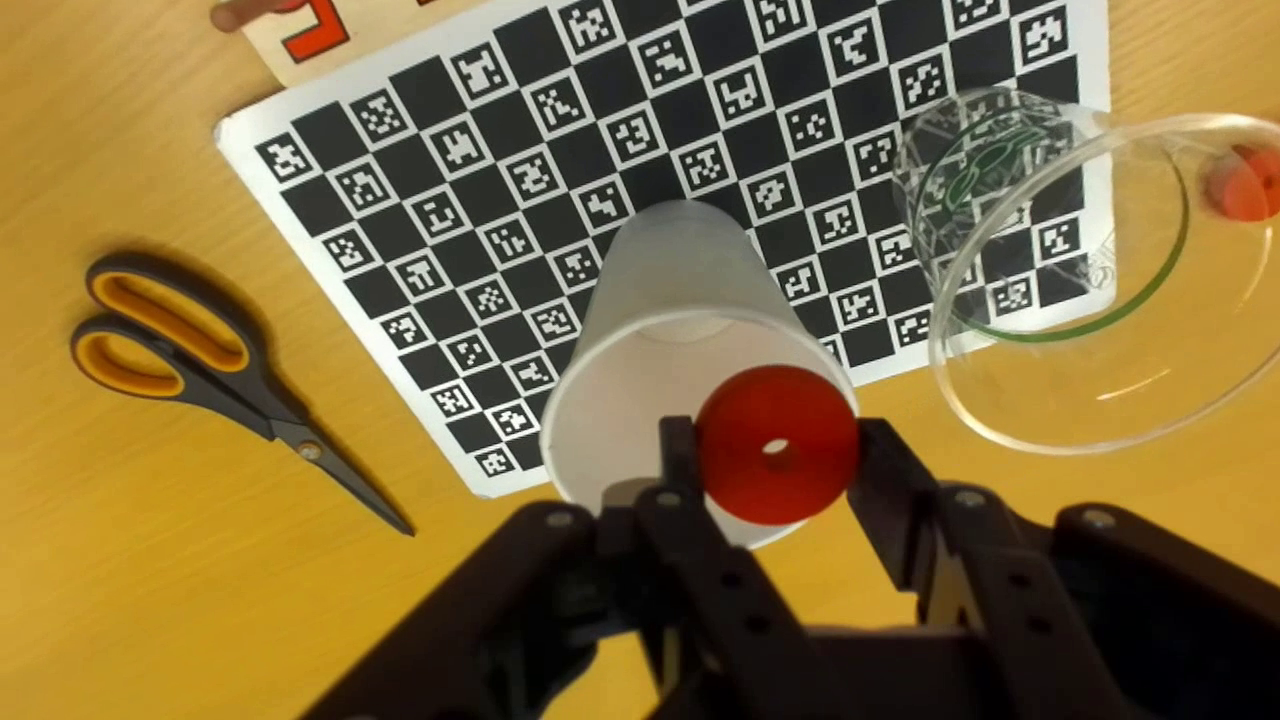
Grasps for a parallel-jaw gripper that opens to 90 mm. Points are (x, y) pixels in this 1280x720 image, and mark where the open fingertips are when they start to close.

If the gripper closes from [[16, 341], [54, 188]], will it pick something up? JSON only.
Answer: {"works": false, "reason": "misses"}

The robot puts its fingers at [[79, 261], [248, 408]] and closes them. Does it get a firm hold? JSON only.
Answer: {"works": false, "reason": "finger_hits_object"}

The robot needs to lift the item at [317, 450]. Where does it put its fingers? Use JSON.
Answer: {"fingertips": [[200, 262], [221, 420]]}

